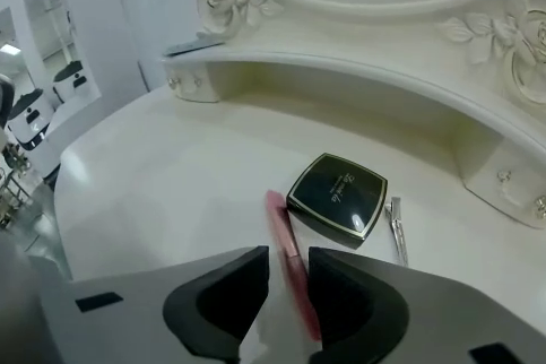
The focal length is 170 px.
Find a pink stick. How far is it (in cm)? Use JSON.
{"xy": [286, 252], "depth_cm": 11.2}
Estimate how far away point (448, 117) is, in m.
0.19
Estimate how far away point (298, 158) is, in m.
0.18
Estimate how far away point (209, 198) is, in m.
0.14
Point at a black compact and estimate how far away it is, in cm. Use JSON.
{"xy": [337, 199], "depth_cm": 12.2}
